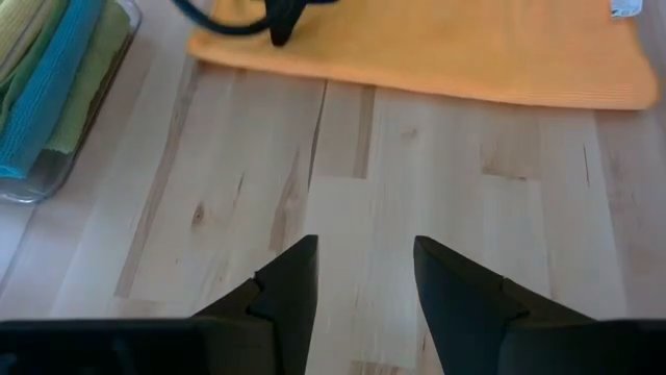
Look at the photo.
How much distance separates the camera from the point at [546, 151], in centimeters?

Maybe 26 cm.

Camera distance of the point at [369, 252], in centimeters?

It's roughly 24 cm from the lens.

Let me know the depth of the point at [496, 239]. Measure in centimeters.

24 cm or so.

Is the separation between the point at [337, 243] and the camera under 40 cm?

yes

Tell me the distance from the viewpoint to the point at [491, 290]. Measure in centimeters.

Approximately 7 cm.

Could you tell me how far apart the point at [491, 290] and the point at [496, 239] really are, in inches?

About 7 in apart.

